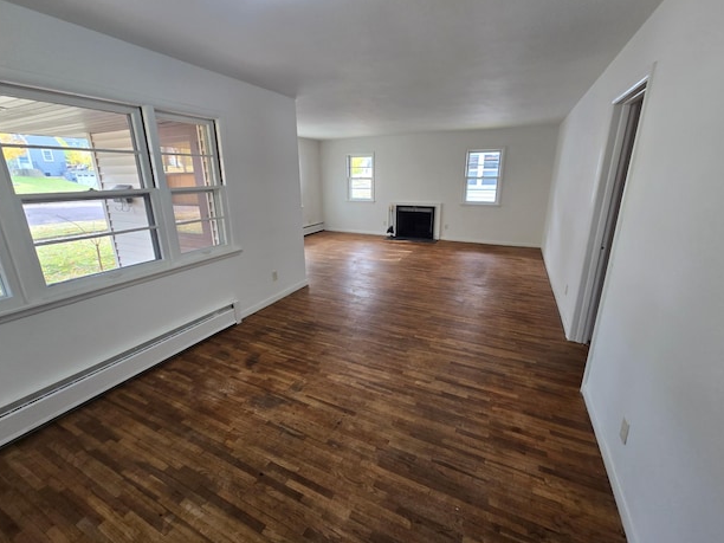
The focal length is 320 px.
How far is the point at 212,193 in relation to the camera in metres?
3.11

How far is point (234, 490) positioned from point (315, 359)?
1.22m

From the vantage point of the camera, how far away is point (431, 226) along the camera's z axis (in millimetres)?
7529

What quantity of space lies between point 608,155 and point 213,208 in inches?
139

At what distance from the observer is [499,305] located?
3834 millimetres

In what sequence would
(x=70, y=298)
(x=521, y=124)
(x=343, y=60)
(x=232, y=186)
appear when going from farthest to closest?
1. (x=521, y=124)
2. (x=232, y=186)
3. (x=343, y=60)
4. (x=70, y=298)

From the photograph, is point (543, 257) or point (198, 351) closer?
point (198, 351)

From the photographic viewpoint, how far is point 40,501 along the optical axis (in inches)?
61.9

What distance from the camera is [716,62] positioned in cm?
116

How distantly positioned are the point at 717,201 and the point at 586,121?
302 cm

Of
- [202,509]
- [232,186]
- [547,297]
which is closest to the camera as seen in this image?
[202,509]

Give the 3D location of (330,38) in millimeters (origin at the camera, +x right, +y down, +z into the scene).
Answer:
(-212, -1566, 2109)

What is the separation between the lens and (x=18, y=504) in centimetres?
155

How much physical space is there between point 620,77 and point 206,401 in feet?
12.5

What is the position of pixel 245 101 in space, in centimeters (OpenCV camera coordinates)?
(-119, -173, 319)

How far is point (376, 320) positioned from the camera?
137 inches

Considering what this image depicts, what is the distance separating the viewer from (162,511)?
4.98 feet

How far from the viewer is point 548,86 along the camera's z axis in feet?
11.0

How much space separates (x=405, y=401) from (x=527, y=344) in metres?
1.46

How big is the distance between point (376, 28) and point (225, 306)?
275cm

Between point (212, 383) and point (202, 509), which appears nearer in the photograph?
point (202, 509)

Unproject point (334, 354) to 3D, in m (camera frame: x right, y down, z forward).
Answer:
(-0.25, 0.74, 2.83)

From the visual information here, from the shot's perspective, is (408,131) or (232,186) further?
(408,131)
